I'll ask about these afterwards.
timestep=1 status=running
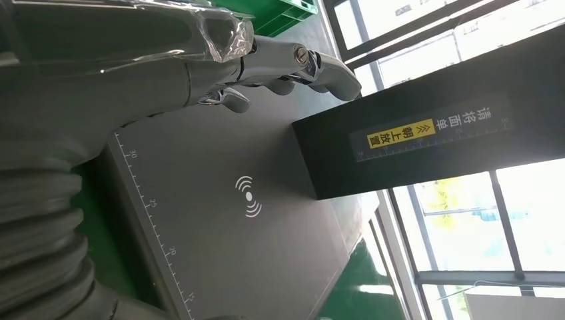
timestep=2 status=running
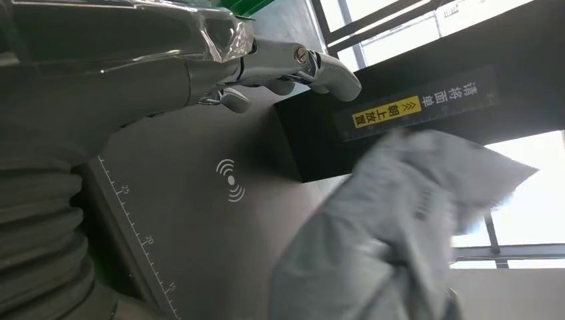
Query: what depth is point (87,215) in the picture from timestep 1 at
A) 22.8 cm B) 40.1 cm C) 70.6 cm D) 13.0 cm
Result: A
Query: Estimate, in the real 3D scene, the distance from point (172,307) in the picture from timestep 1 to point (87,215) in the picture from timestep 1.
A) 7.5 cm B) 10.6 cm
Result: B
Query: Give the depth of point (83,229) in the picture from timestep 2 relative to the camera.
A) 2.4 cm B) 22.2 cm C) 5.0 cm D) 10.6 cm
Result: B
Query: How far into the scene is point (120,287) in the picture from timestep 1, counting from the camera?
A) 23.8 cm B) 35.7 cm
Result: A
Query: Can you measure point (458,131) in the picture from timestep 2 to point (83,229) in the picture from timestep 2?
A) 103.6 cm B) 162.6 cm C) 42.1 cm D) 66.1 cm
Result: C
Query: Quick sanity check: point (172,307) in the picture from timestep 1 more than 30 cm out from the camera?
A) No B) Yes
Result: A
